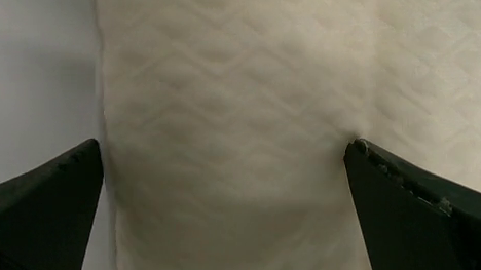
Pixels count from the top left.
range to the cream quilted pillow at pixel [235, 20] (millimeters): 133
